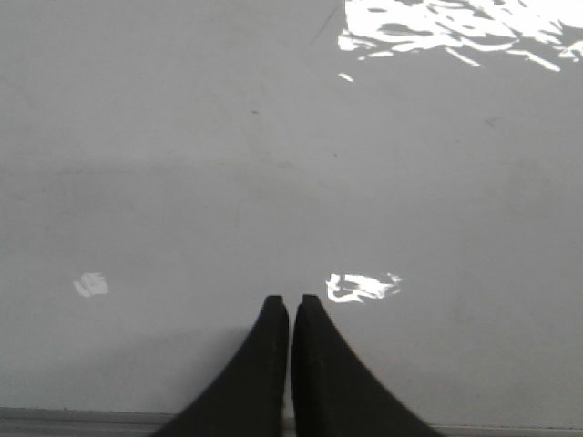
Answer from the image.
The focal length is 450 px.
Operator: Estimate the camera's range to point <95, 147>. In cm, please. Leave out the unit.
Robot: 15.6
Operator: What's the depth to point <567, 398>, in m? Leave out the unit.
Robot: 0.142
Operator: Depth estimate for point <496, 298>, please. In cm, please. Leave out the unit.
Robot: 14.6
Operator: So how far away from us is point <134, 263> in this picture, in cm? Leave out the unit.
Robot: 15.1
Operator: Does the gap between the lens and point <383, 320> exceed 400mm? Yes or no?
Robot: no
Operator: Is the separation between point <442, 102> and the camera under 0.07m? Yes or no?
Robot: no
